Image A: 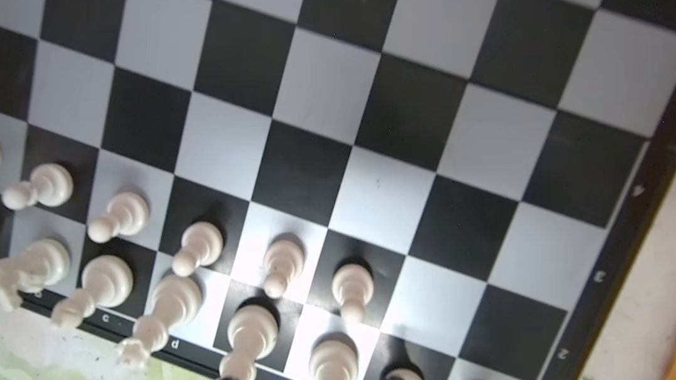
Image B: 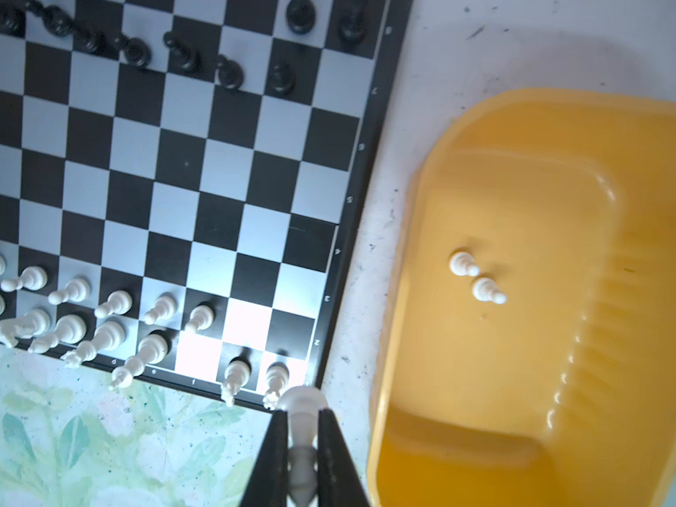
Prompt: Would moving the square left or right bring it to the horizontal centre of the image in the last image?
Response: right

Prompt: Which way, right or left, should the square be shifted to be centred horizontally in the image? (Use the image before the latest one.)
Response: left

